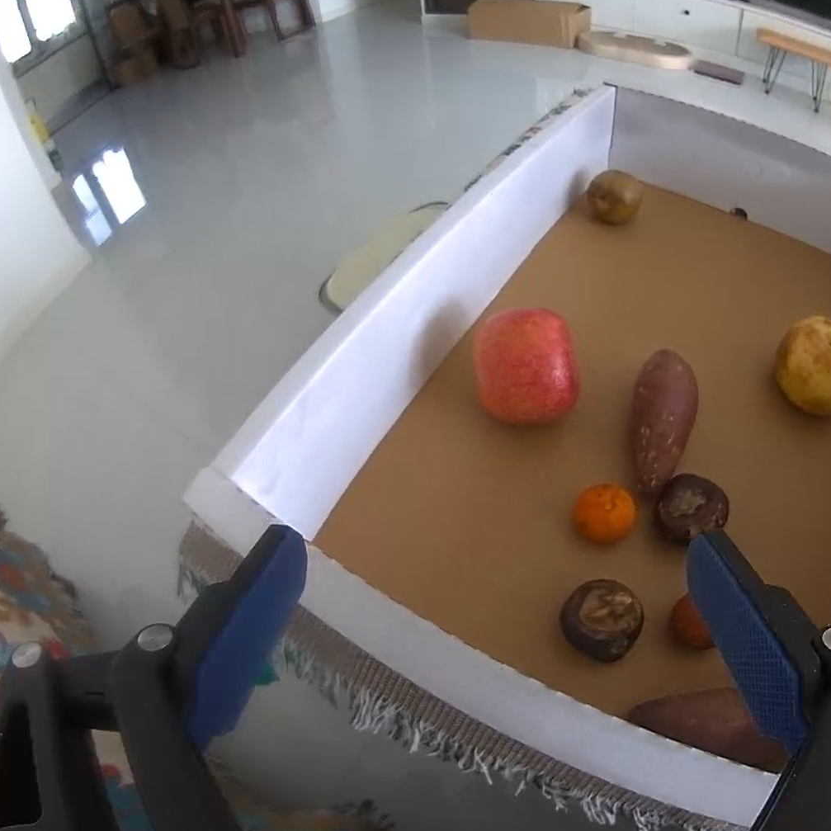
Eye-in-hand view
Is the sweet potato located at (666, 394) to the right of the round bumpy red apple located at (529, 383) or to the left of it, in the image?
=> Right
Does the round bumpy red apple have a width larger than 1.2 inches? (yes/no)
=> Yes
